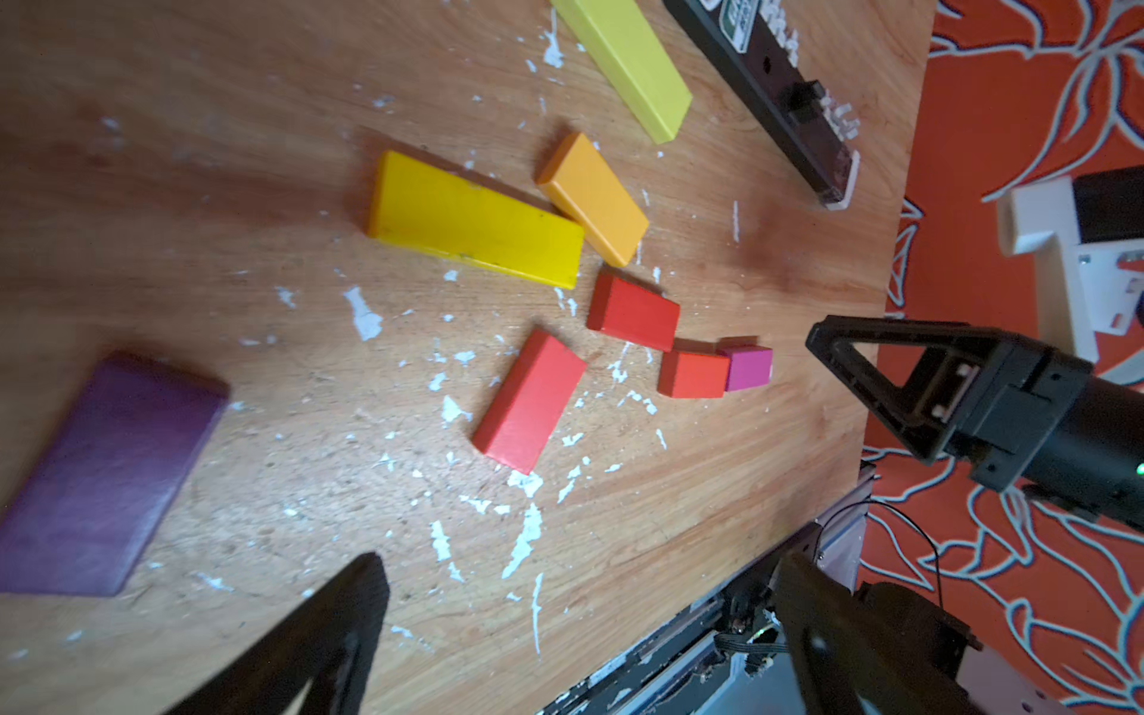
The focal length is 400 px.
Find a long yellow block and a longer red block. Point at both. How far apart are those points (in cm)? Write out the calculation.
Long yellow block: pixel (609, 25), depth ≈ 18.7 cm
Longer red block: pixel (542, 381), depth ≈ 19.3 cm
Difference across the image ≈ 15.9 cm
Depth difference = 19.3 − 18.7 = 0.6 cm
Distance = √(difference across the image² + depth difference²) = √(15.9² + 0.6²) = 15.9 cm
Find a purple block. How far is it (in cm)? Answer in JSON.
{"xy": [109, 457], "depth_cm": 10.9}
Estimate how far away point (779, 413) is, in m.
0.384
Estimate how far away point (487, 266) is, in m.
0.169
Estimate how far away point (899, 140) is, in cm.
47.1
